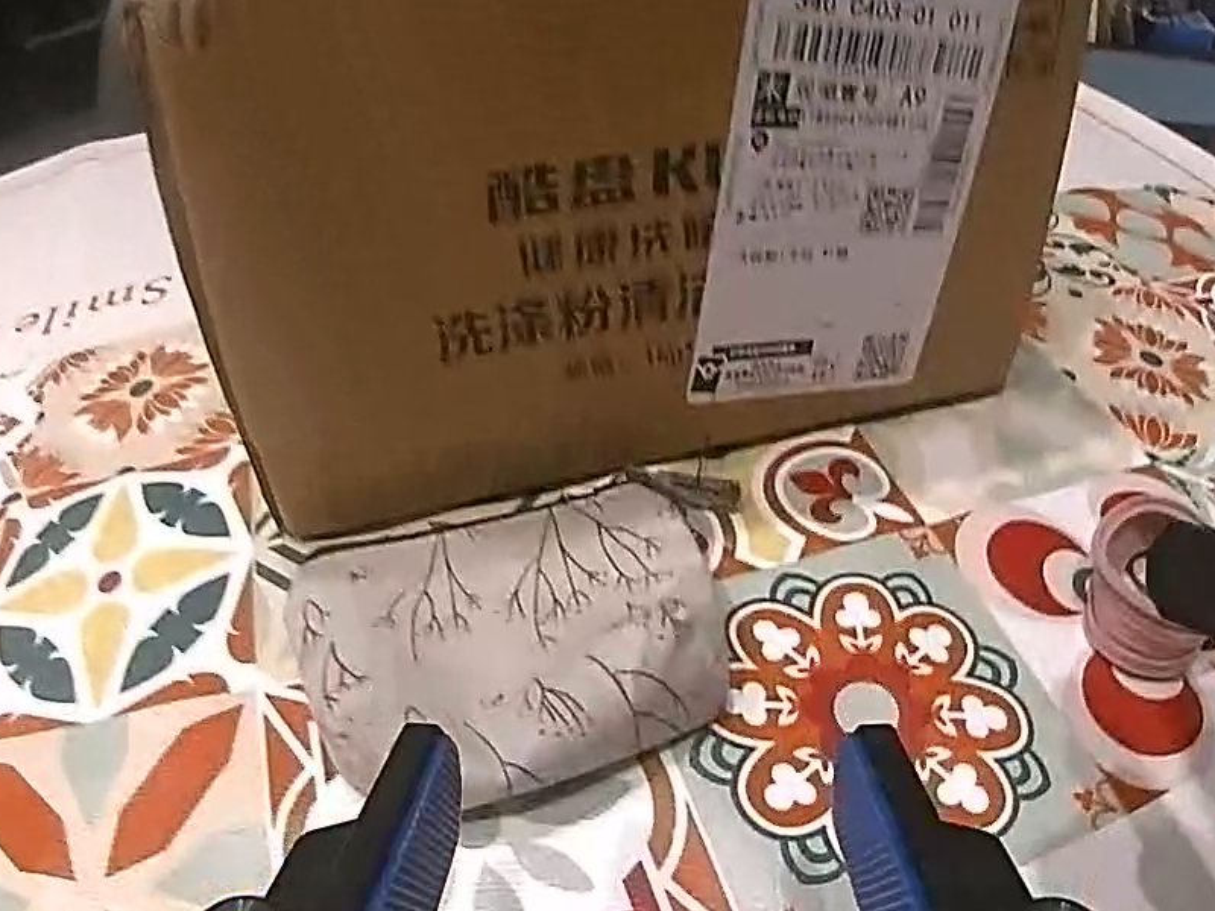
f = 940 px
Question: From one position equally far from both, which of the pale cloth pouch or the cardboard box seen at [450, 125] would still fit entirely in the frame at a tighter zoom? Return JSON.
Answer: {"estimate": "the pale cloth pouch"}

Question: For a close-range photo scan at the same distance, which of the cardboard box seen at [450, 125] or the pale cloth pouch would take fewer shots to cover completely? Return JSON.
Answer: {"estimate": "the pale cloth pouch"}

